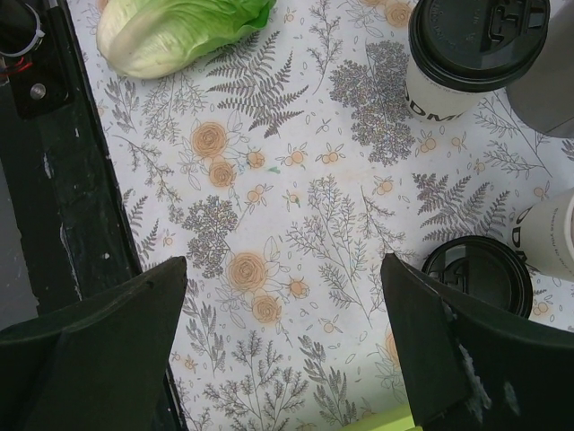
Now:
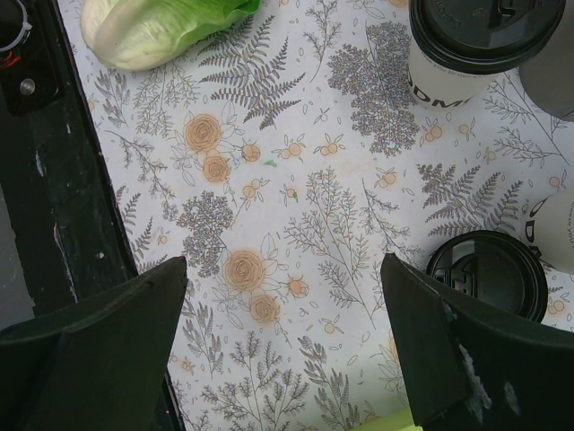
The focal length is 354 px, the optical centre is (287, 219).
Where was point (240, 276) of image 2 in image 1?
[243, 277]
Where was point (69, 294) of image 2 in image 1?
[74, 293]
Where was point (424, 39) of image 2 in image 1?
[422, 58]
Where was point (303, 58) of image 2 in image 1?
[307, 72]
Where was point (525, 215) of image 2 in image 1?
[512, 222]
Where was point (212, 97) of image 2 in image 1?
[218, 106]
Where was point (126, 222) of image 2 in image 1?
[133, 224]
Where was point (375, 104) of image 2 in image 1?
[373, 116]
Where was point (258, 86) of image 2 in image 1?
[263, 97]
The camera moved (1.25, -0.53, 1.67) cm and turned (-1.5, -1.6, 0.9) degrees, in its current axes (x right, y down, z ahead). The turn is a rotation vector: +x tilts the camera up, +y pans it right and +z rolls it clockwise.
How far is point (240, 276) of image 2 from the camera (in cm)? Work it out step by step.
Same point in image 1: (243, 277)
Lens distortion: small
With the camera's turn undone = (243, 277) rotated by (1.5, 1.6, -0.9) degrees = (254, 268)
Disparity in x = 254 - 240 = 14 px
Pixels from centre = 254 - 287 = -33 px
Depth = (focal length × move right - pixels from centre × move ahead) / disparity = (354 × 1.25 - (-33) × 1.67) / 14 = (442.5 - (-55.11)) / 14 = 497.61 / 14 = 35.5 cm
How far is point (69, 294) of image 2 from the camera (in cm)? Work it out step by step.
Same point in image 1: (74, 293)
Lens distortion: small
With the camera's turn undone = (74, 293) rotated by (1.5, 1.6, -0.9) degrees = (89, 285)
Disparity in x = 89 - 69 = 20 px
Pixels from centre = 89 - 287 = -198 px
Depth = (focal length × move right - pixels from centre × move ahead) / disparity = (354 × 1.25 - (-198) × 1.67) / 20 = (442.5 - (-330.66)) / 20 = 773.16 / 20 = 38.7 cm
